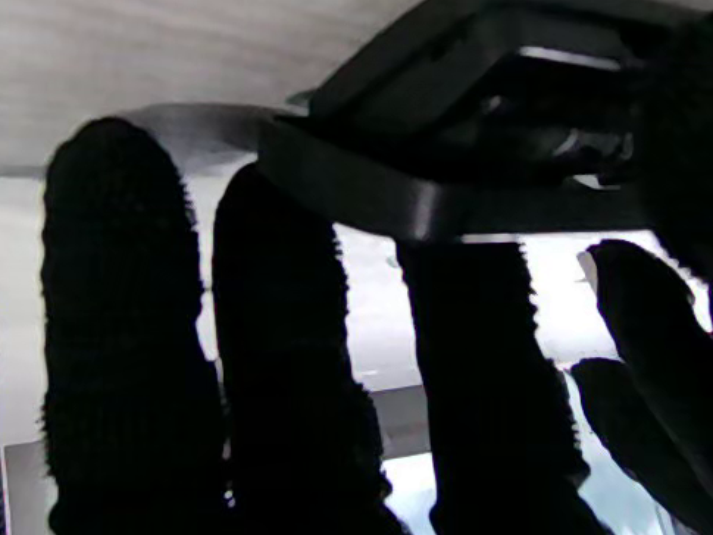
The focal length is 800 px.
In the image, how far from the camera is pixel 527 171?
0.295 feet

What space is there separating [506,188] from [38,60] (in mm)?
52

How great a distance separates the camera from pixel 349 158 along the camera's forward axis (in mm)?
86

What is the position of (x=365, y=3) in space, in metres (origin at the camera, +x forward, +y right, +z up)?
(0.081, 0.001, 0.027)

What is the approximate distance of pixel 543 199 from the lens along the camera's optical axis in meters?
0.093

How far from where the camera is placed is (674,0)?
0.308 ft

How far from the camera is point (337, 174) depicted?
3.45 inches

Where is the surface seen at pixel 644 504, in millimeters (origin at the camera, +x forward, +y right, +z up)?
(832, 290, -236)

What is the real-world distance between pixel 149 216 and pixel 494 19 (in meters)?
0.041

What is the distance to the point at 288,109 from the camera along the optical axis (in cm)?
10.1

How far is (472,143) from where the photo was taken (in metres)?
0.085

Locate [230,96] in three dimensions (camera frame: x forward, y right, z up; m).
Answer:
(0.095, -0.015, 0.021)

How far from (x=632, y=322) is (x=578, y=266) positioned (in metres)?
0.108

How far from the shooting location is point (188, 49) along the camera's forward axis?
83 mm

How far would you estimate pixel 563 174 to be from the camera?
0.093 meters
